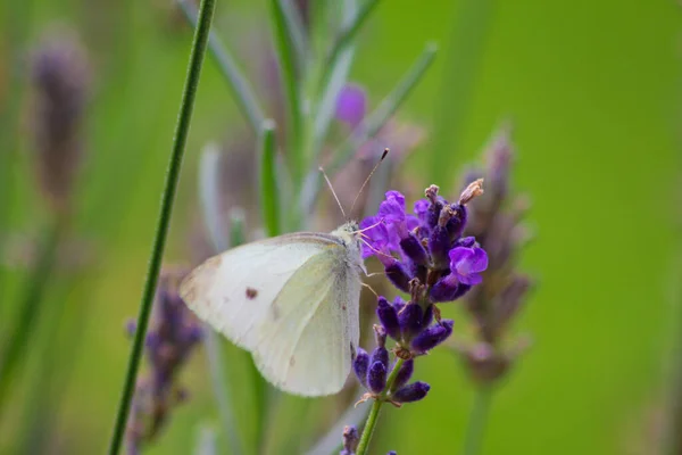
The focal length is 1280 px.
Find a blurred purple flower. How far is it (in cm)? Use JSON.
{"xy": [163, 363], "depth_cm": 21.6}
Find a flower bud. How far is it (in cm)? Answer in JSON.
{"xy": [432, 336], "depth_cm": 17.9}
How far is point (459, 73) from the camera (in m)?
0.301
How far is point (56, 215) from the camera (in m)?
0.319
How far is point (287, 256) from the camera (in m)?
0.216
